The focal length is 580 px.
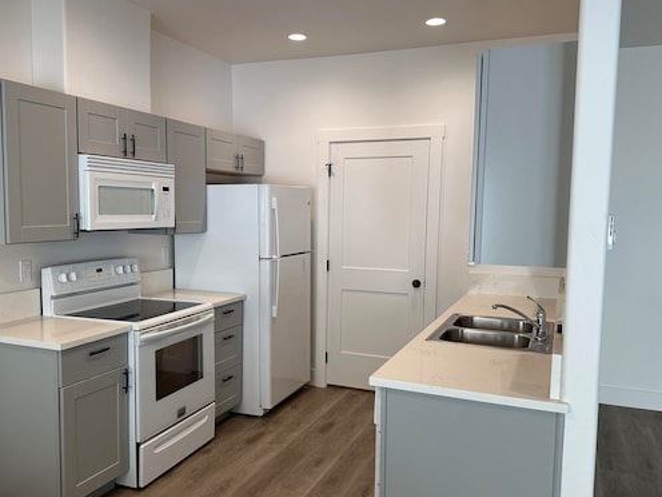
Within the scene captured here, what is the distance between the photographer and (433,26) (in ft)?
13.2

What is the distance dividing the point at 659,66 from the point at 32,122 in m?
4.22

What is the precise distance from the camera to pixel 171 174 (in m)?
3.67

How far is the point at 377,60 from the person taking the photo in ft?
15.4

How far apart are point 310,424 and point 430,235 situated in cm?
169

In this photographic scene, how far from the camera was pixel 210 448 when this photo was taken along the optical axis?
3612 mm

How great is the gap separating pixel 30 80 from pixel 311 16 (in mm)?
1744

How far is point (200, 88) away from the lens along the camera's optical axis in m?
4.64

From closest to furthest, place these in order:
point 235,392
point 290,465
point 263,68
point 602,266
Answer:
point 602,266, point 290,465, point 235,392, point 263,68

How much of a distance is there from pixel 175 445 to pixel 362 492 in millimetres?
1097

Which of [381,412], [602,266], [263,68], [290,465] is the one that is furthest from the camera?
[263,68]

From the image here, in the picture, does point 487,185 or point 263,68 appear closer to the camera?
point 487,185

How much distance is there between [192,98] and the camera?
454 centimetres

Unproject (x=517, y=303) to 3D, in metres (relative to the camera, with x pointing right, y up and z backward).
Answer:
(1.18, -0.35, -3.77)

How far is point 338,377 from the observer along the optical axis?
4.92 m

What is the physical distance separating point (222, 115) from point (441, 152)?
6.14 feet

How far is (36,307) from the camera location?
10.2 feet

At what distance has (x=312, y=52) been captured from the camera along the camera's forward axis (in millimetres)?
4716

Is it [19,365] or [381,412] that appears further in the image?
[19,365]

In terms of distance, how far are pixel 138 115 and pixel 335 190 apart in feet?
6.22

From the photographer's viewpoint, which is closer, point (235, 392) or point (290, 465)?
point (290, 465)

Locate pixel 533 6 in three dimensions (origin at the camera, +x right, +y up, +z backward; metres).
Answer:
(1.22, 1.46, -3.65)

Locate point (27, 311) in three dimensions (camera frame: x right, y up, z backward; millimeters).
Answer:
(-1634, -341, -3055)
